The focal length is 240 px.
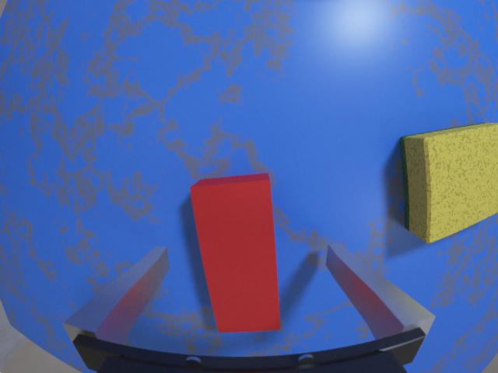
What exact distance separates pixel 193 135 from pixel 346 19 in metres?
0.136

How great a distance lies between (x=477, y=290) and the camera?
0.175 meters

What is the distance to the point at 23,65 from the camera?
143 mm

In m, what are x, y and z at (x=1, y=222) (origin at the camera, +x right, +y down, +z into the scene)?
(-0.294, 0.043, 0.178)

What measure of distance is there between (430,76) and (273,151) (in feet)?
0.459

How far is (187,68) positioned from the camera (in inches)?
5.71

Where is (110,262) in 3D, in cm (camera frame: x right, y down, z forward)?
(-11.7, 6.4, 17.6)

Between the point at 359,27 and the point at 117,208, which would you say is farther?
the point at 117,208

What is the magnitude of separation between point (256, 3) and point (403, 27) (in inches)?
4.45

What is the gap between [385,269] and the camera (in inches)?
6.67

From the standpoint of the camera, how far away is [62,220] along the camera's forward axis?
171 mm

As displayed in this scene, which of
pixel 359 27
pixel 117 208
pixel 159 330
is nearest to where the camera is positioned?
pixel 359 27

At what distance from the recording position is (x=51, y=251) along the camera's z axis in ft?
0.587

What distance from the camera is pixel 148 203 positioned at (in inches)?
6.47

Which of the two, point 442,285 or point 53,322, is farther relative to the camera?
point 53,322

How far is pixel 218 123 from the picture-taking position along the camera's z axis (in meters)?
0.152

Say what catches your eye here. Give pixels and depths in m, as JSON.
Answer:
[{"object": "sponge", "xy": [449, 179], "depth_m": 0.121}, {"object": "block", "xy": [238, 250], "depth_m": 0.140}]

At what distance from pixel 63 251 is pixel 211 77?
8.02 inches
